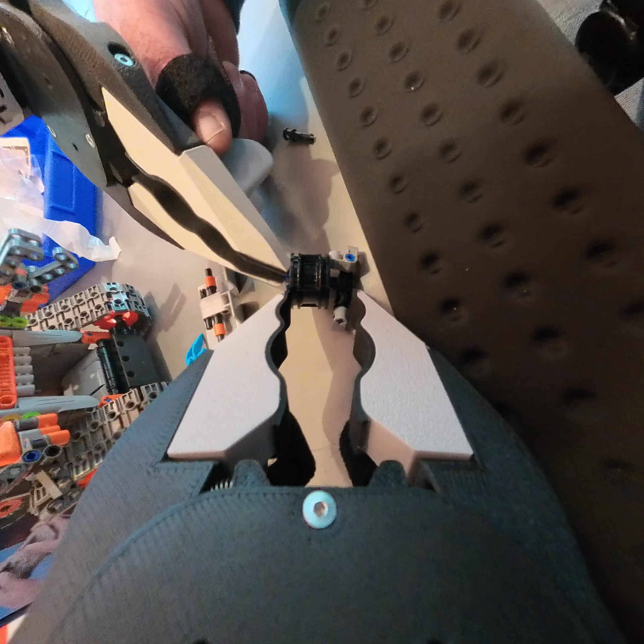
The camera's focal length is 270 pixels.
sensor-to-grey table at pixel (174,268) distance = 25.7 centimeters
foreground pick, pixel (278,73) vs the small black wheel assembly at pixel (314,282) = The small black wheel assembly at pixel (314,282)
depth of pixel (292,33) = 17.9 centimeters
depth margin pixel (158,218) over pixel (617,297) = 7.1 centimeters
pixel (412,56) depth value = 13.1 centimeters
